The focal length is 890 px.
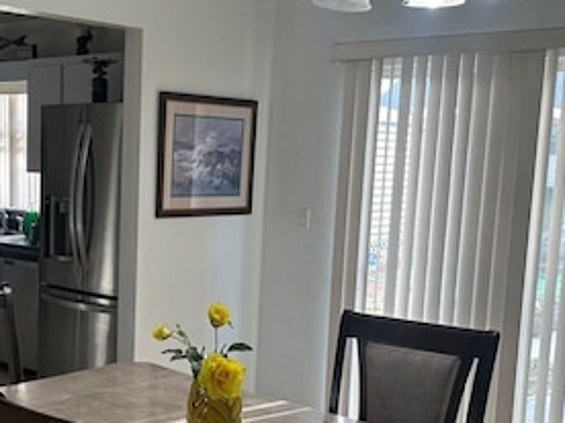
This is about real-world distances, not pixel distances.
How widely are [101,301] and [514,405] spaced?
6.74 feet

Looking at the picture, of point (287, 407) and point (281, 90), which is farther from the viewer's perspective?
point (281, 90)

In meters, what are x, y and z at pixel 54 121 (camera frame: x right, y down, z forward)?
(-1.26, -0.50, 4.82)

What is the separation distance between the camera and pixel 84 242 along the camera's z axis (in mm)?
4579

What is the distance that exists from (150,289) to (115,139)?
78 cm

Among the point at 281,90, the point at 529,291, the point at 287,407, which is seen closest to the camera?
the point at 287,407

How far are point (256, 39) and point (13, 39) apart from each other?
2008 mm

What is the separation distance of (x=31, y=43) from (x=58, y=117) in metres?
1.29

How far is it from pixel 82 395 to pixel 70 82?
10.4 ft

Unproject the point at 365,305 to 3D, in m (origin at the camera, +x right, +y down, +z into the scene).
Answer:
(0.41, 0.48, 4.60)

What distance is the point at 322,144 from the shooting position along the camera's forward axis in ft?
15.7

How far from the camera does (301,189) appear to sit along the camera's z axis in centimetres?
487

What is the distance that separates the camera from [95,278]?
4.56 meters

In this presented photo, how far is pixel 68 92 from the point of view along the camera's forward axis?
17.4 ft

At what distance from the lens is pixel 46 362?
4.87m

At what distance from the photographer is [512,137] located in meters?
4.12

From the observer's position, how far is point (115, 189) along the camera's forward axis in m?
4.44

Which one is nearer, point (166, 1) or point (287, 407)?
point (287, 407)

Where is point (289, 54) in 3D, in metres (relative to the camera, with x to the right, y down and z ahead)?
(0.02, -0.83, 4.91)

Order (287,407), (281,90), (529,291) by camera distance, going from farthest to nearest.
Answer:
(281,90)
(529,291)
(287,407)

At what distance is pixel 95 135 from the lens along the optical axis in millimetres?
4565

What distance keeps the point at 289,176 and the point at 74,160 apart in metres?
1.17
